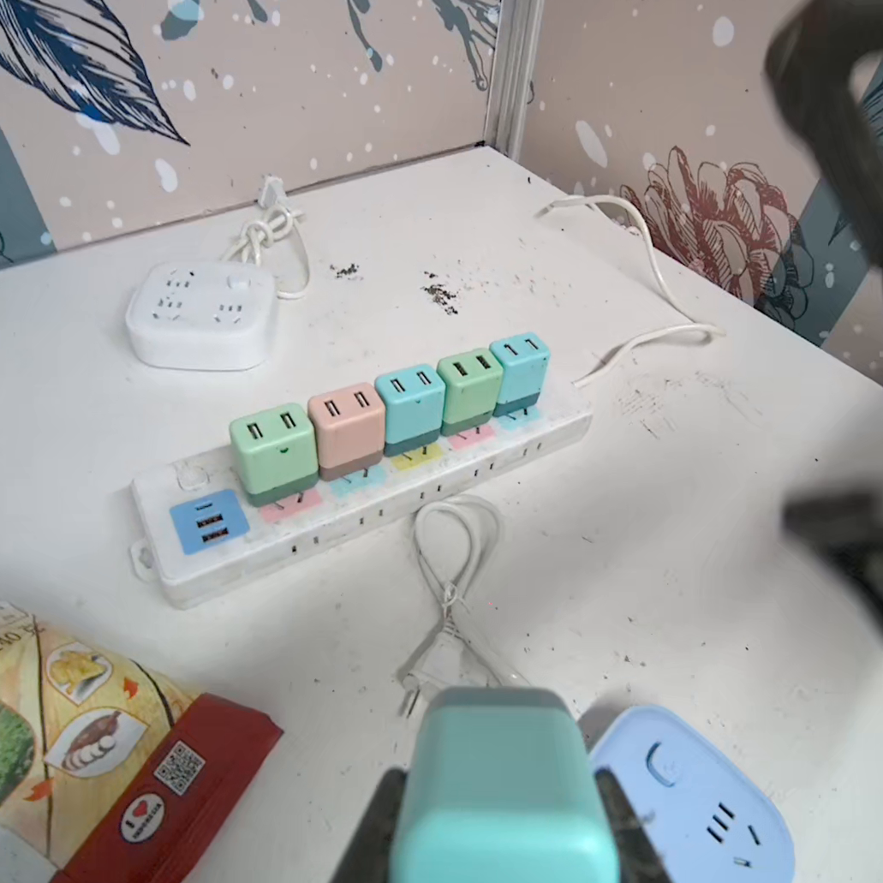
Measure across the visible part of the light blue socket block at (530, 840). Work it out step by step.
Actual size ~ 2.4 cm
Opposite edges: (395, 840), (613, 840)
Size in pixels = 613 - 395 = 218 px
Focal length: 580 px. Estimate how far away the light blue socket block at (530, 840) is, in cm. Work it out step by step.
Distance from the camera = focal length * actual size / size in pixels = 580 * 2.4 / 218 = 6.4 cm
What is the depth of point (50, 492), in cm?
35.2
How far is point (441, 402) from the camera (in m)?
0.364
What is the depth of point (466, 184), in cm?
70.9
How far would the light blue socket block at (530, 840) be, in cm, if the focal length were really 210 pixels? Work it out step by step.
Distance from the camera = focal length * actual size / size in pixels = 210 * 2.4 / 218 = 2.3 cm
